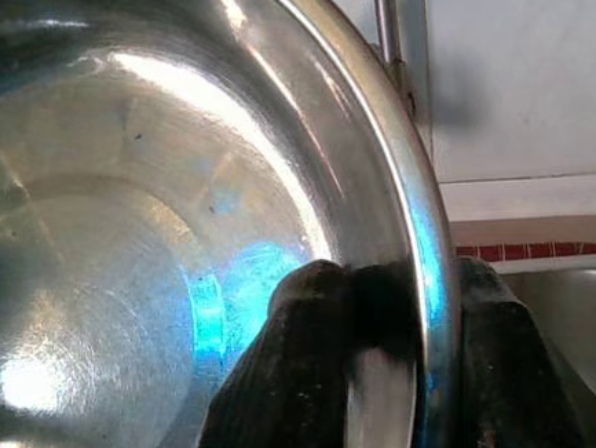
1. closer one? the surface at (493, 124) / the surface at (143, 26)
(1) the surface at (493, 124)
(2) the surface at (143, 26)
2
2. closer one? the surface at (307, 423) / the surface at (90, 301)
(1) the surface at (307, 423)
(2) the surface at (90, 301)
1
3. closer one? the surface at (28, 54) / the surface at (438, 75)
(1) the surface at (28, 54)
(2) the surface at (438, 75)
1
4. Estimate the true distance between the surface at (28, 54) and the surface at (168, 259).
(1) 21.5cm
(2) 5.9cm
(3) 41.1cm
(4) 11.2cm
2
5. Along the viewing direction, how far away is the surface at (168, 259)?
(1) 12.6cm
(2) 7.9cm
1
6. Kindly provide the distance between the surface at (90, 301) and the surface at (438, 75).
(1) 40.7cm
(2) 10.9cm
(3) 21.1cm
1
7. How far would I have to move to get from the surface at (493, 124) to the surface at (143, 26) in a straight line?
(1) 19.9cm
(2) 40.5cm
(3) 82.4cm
2
